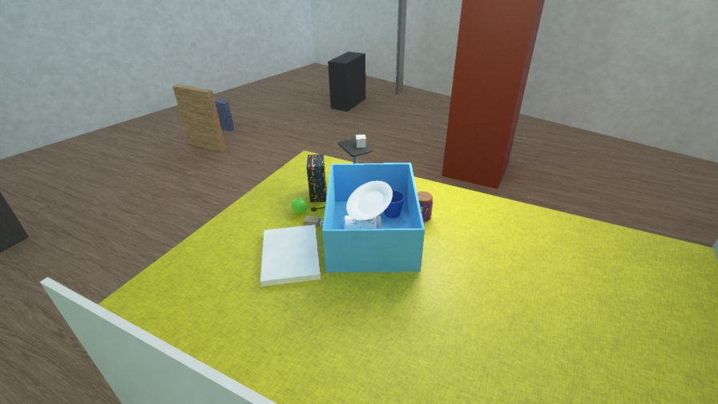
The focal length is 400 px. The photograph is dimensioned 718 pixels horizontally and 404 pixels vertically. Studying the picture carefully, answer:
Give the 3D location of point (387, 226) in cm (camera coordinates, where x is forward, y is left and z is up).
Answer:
(144.6, -10.4, -8.9)

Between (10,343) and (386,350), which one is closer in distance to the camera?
(386,350)

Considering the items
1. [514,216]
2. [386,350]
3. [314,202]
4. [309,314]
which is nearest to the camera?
[386,350]

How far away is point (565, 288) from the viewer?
3.894ft

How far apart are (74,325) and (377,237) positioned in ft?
2.876

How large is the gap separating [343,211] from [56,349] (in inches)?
57.55

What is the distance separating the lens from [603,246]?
1.339m

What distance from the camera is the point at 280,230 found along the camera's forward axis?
1405mm

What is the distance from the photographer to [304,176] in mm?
1751

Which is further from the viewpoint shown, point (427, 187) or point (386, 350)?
point (427, 187)

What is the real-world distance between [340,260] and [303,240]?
19.1cm

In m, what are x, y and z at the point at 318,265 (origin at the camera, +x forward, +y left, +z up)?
(1.255, 0.128, -0.201)

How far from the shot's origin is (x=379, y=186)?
1433 millimetres

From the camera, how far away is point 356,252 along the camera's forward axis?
3.974 feet

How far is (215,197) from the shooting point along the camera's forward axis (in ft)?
9.075

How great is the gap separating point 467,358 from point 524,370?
0.136 meters

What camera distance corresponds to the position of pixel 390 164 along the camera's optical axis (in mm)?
1486
